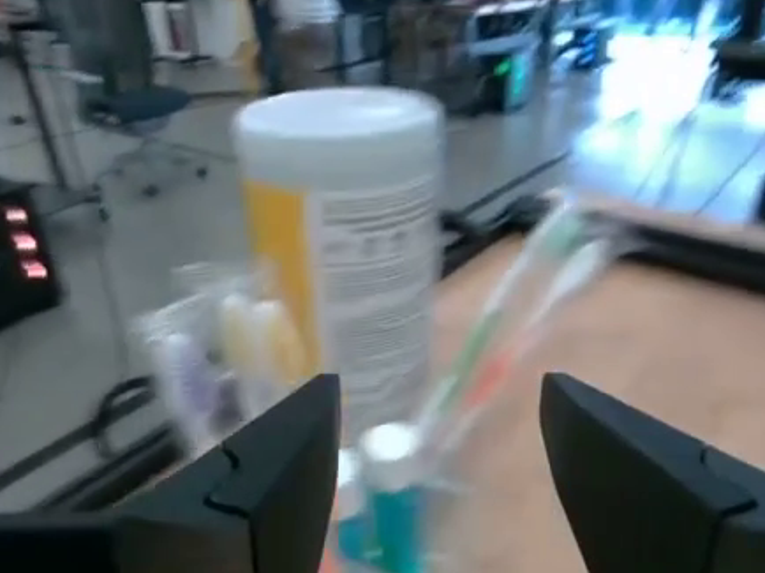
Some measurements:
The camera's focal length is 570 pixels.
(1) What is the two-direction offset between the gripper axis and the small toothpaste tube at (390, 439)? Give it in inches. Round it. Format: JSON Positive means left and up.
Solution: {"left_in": 0, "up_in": -4}
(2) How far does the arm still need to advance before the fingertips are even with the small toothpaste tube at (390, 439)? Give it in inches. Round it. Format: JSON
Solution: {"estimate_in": 5}
